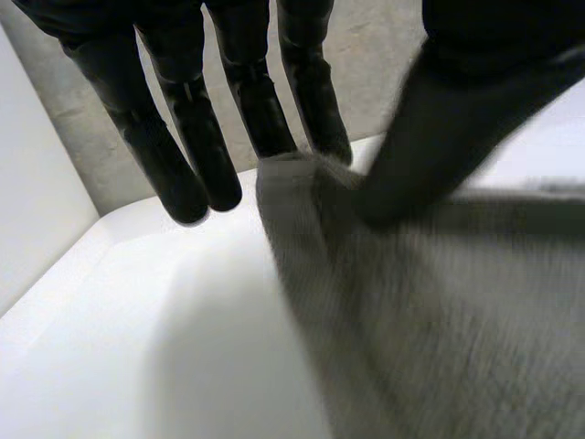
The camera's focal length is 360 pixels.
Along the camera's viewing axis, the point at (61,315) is 265 mm out.
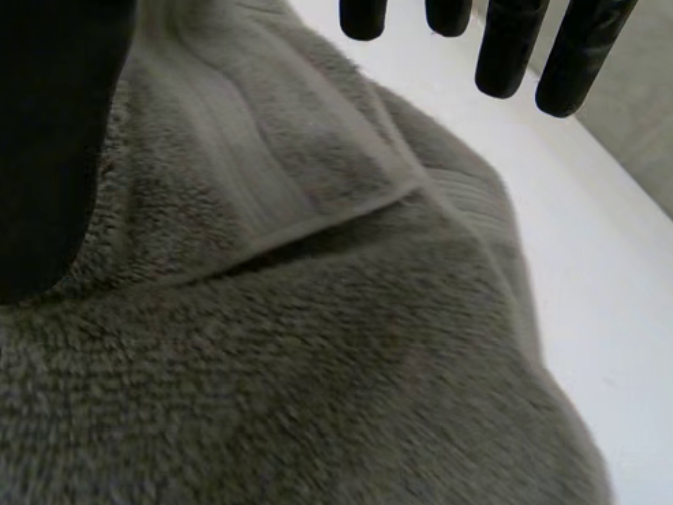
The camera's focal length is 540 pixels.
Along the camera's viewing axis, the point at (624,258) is 407 mm out.
